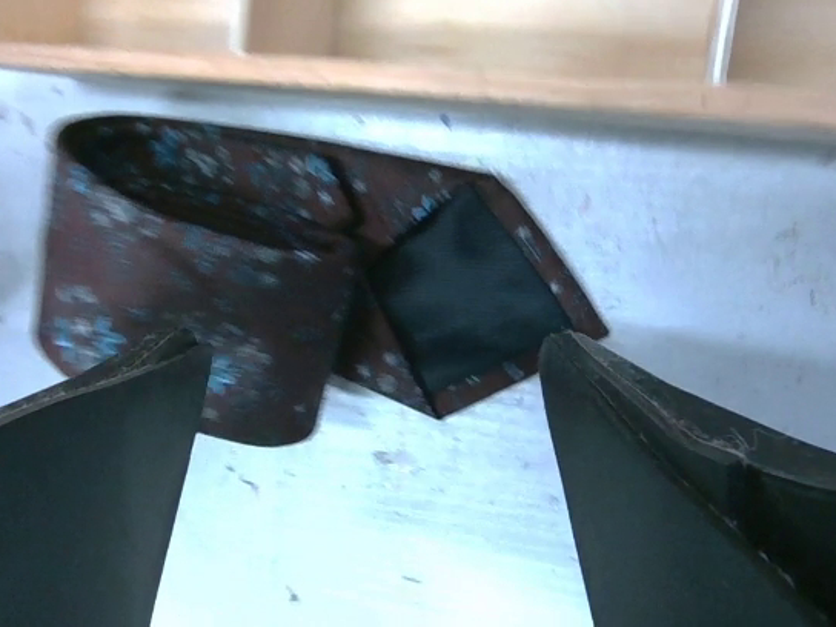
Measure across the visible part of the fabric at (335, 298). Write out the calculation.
Real size ≈ 15.7 cm
Edge pixels: (45, 257), (600, 337)
Size in the image = sqrt((600 - 45)^2 + (337 - 257)^2) = 561 px
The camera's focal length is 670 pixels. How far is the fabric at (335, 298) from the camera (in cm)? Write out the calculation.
Depth = focal length * real size / size in the image = 670 * 15.7 / 561 = 18.8 cm
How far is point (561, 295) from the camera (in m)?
0.190
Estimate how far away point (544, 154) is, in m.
0.190
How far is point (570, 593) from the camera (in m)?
0.201
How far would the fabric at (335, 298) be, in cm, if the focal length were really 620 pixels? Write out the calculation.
Depth = focal length * real size / size in the image = 620 * 15.7 / 561 = 17.4 cm
